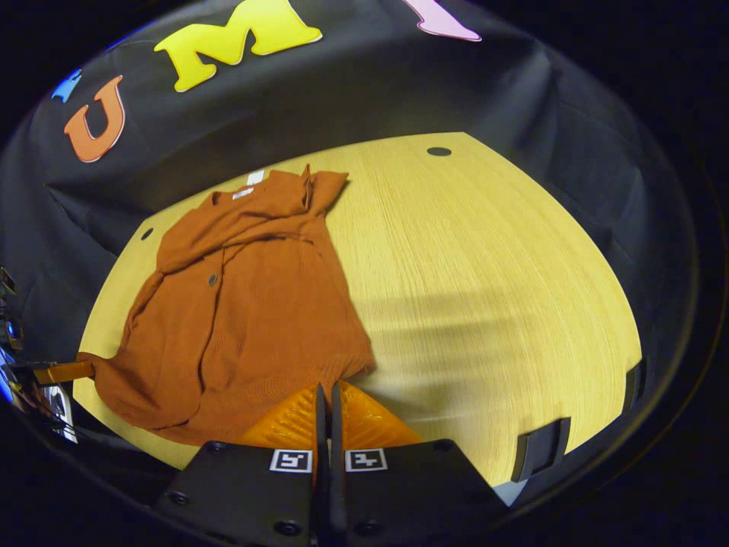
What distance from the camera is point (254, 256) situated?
32.8 cm

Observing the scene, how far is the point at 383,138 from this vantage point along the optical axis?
0.558m

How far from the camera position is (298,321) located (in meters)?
0.252

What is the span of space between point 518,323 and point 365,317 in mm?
165

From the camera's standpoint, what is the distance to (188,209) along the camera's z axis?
1.771ft

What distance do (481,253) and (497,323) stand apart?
0.337 ft

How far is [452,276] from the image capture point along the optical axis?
0.866ft

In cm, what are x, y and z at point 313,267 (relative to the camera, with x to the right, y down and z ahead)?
(-6.3, -0.9, 29.8)

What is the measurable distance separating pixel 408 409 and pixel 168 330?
0.338 meters

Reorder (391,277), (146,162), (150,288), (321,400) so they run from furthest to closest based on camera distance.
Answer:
(146,162) > (150,288) > (391,277) > (321,400)

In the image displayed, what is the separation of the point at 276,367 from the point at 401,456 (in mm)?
191

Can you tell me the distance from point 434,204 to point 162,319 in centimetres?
47.5

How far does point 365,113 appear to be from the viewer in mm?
469

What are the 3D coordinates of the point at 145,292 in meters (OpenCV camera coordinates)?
(-0.402, 0.037, 0.313)

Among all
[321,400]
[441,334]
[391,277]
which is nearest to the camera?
[321,400]

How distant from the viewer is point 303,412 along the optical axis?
100 mm

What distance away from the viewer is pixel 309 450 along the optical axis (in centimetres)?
7.0

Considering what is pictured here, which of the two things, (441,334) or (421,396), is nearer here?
(421,396)

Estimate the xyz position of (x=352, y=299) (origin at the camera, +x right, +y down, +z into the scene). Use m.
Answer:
(-0.013, 0.033, 0.267)

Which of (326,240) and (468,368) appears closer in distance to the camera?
(468,368)

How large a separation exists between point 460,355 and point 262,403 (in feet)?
0.644

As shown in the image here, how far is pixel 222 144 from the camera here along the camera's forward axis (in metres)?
0.457

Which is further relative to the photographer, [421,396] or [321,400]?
[421,396]
